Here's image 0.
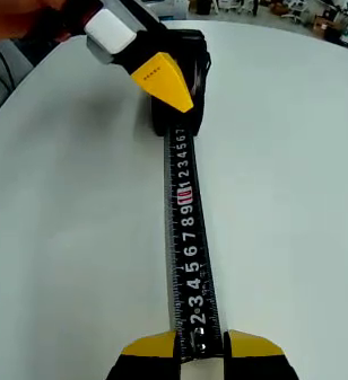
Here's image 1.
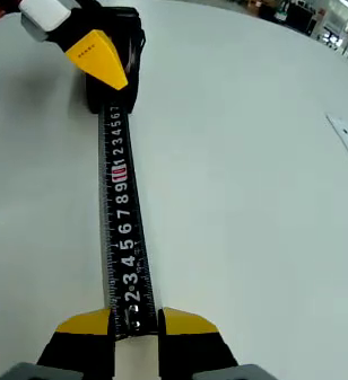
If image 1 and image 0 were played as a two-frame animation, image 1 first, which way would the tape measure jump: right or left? right
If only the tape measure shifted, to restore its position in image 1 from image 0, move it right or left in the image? left
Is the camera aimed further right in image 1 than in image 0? yes
